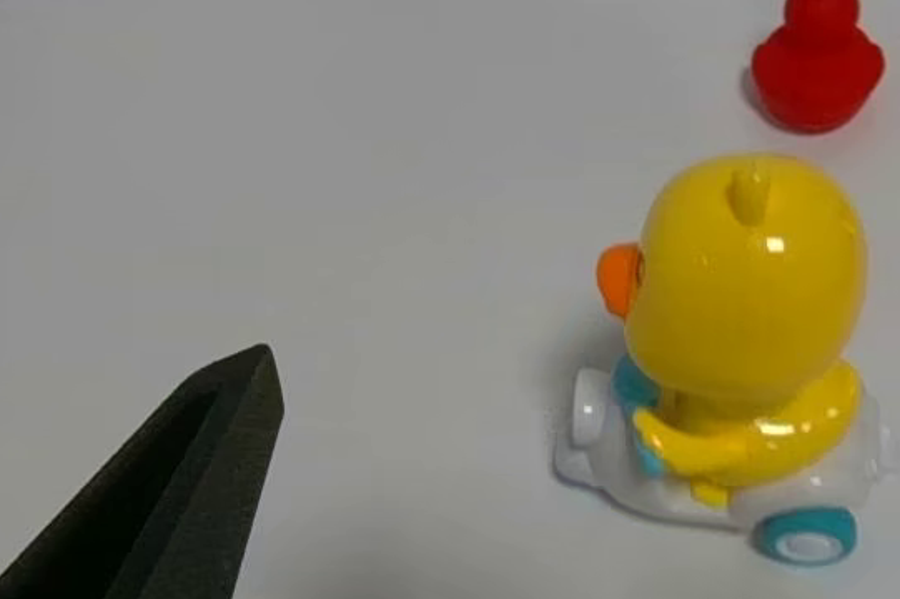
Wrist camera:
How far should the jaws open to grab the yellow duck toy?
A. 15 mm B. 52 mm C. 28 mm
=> B. 52 mm
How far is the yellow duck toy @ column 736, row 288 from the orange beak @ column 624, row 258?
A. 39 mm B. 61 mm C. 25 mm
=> A. 39 mm
